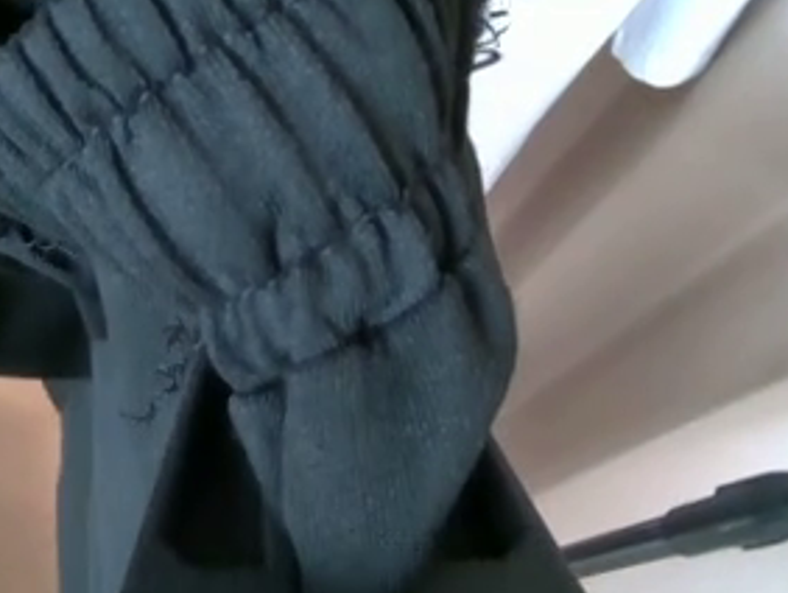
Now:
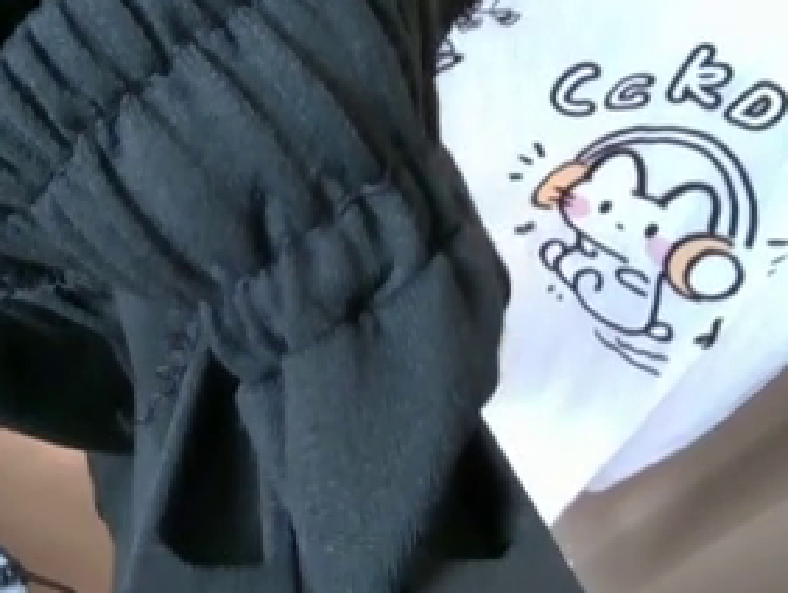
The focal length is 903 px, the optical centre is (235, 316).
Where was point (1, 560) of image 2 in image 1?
out of view
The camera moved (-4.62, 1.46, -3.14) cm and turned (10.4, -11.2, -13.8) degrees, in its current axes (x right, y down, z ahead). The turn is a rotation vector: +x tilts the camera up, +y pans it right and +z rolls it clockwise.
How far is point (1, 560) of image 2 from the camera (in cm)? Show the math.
In image 1: out of view, so can't triangulate
Depth by eye: about 93.5 cm
